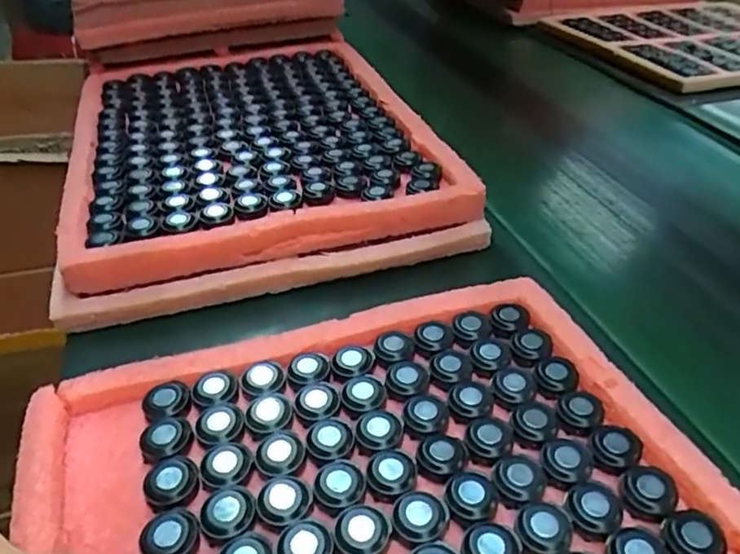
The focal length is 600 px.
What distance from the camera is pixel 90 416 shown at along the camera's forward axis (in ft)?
1.276

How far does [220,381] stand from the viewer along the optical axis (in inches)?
15.36

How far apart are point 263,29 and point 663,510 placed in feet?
2.860

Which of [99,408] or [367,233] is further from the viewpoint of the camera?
[367,233]

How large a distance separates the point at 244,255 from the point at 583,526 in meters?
0.326

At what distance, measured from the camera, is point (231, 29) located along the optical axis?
0.923 meters

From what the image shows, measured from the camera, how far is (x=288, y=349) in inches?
16.46

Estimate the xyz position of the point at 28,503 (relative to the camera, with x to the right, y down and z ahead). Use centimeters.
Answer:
(-18.5, 12.2, 32.3)

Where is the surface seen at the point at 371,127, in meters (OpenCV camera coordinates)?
(0.001, -0.169, 0.673)

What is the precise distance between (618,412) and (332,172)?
347 millimetres

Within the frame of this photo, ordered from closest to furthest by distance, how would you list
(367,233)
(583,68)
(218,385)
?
(218,385), (367,233), (583,68)

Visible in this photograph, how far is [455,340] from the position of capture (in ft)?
1.430

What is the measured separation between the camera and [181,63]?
0.866m

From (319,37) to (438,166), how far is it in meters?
0.461

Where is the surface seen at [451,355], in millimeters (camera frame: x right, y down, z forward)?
(56, 55, 415)

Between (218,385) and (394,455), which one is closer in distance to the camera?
(394,455)

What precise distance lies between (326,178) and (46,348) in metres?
0.307

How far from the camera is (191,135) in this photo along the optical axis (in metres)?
0.671

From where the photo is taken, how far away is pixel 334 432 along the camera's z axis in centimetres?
36.4

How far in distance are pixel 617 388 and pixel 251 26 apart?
805mm

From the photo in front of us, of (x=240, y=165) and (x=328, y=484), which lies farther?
(x=240, y=165)

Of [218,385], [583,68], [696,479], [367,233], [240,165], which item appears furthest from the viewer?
[583,68]

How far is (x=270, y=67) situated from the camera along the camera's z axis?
0.848 metres
